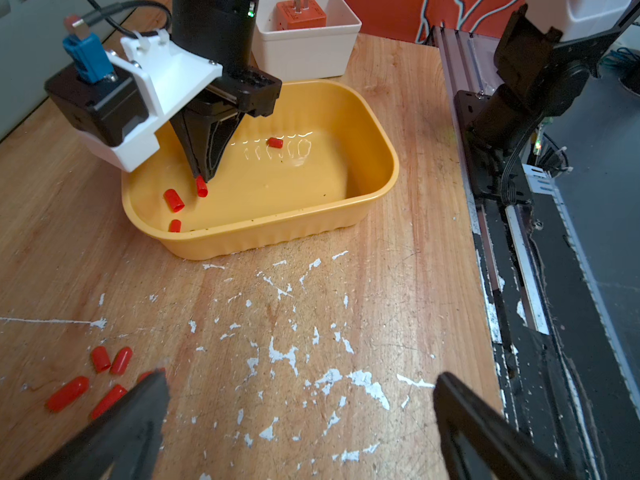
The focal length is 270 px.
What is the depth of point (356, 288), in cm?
26.1
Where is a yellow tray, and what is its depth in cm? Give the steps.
Location: (261, 239)
Edges: (122, 202), (387, 137)
Size in pixels = √((387 - 122)² + (202 - 137)²) = 273 px
Physical size ≈ 24.7 cm
Depth = focal length × physical size / size in pixels = 270 × 24.7 / 273 = 24.4 cm
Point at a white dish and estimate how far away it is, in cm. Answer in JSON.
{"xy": [308, 59], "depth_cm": 39.0}
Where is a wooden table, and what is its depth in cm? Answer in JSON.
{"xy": [13, 248], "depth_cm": 25.0}
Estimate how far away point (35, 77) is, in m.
0.32
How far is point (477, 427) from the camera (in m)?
0.07
